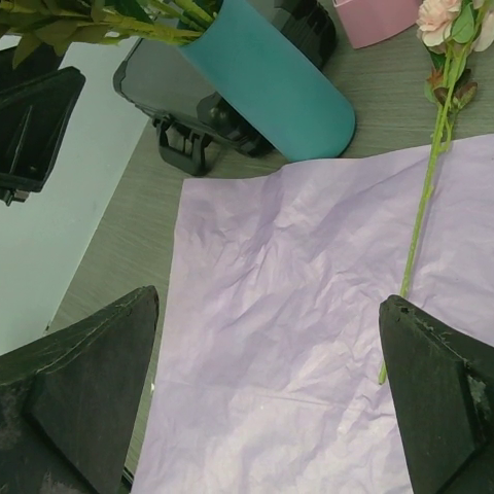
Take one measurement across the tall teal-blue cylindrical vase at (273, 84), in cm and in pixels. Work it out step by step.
Actual size ≈ 8.6 cm
Edge pixels: (244, 116), (302, 55)
Size in the image = √((302 − 244)² + (116 − 55)²) = 84 px
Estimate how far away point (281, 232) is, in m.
0.522
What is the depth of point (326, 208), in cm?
50.1
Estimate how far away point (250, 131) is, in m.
0.564
